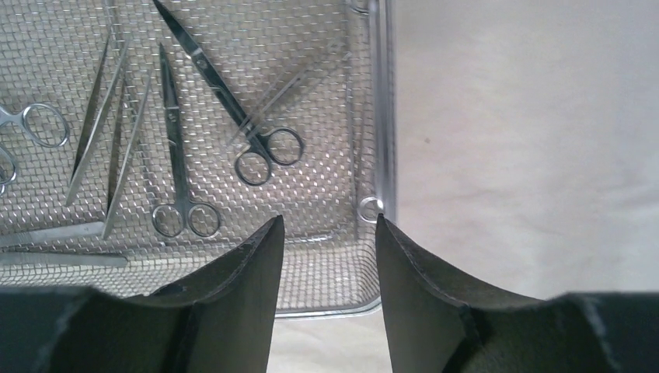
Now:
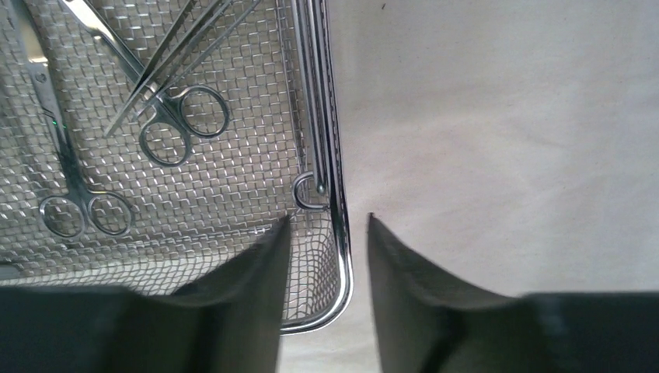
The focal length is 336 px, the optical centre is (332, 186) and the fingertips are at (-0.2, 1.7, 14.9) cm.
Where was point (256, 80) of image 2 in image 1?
[325, 125]
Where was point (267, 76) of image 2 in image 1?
[334, 122]
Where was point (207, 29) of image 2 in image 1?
[294, 88]
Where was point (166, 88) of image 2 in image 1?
[258, 128]
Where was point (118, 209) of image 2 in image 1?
[209, 216]
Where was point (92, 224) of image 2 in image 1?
[188, 228]
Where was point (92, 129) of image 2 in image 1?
[200, 155]
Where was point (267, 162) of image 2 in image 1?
[327, 186]
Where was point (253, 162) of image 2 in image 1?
[317, 185]
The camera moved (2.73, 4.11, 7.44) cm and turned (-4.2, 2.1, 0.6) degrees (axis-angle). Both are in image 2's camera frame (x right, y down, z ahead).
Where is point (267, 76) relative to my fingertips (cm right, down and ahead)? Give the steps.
Match in image 1: (334, 122)
Lens distortion: small
Without the rotation = (334, 122) rotated by (4.2, -2.1, -0.6) degrees = (321, 96)
Parallax in x = 321 − 267 = 54 px
Pixels from centre = 321 − 332 = -11 px
Depth = (focal length × move right − pixels from centre × move ahead) ÷ parallax = (336 × 2.73 − (-11) × 7.44) ÷ 54 = (917.28 − (-81.84)) ÷ 54 = 999.12 ÷ 54 = 18.5 cm
Right of the camera = (x − centre x) × depth ÷ focal length = (267 − 332) × 18.5 ÷ 336 = -3.6 cm
Down from the camera = (y − centre y) × depth ÷ focal length = (76 − 186) × 18.5 ÷ 336 = -6.1 cm
Offset = (right, down, depth) − fingertips = (-3.6, -6.1, 18.5) − (-0.2, 1.7, 14.9) = (-3.4, -7.8, 3.6) cm
Would the fingertips close on that exact spot? no
